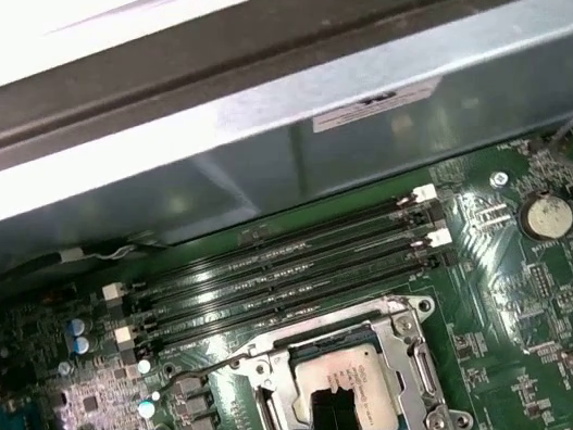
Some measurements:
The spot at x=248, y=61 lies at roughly 61 millimeters from the camera.
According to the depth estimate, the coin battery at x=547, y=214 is 196 millimeters from the camera.
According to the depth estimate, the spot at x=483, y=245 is 202 millimeters from the camera.
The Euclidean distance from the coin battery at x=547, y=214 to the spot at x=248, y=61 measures 184 millimeters.
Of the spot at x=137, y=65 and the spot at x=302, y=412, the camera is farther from the spot at x=302, y=412.
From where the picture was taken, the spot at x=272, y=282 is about 204 millimeters away.
